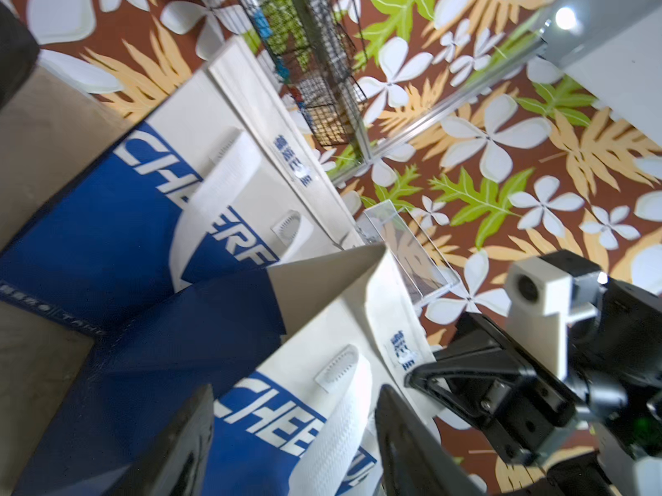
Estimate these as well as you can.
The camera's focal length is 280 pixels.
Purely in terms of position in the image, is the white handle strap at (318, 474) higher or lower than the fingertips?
lower

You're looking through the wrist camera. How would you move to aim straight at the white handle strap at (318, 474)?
right by 1.1 cm; down by 7.8 cm

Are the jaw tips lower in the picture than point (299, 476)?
no

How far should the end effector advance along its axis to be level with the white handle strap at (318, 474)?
roughly 1.6 cm

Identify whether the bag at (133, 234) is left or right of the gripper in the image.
left

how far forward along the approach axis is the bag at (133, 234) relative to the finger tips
roughly 14.2 cm

